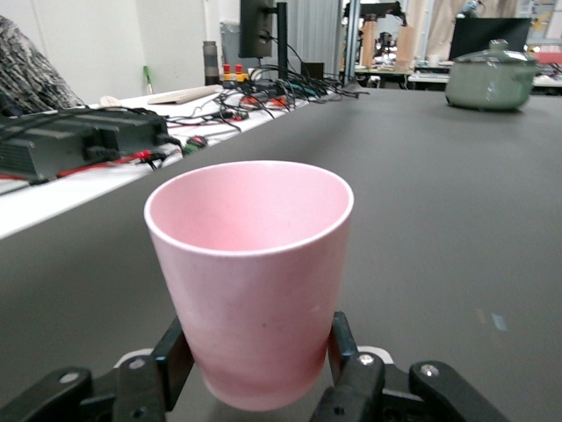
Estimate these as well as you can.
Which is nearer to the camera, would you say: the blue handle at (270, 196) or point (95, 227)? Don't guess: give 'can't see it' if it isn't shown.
can't see it

